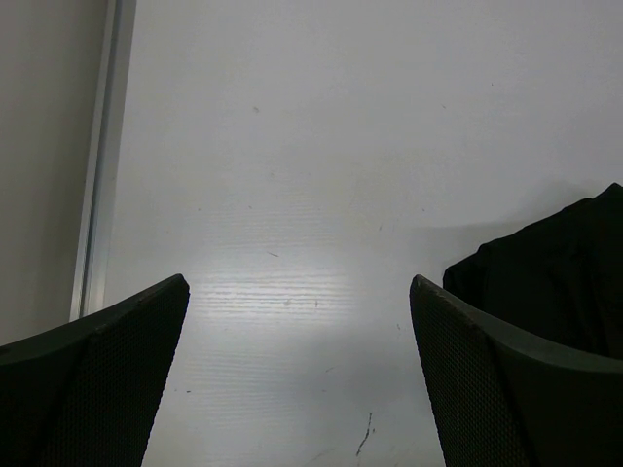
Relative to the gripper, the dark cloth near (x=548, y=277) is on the right.
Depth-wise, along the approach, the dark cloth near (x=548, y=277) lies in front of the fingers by 0.126 m.
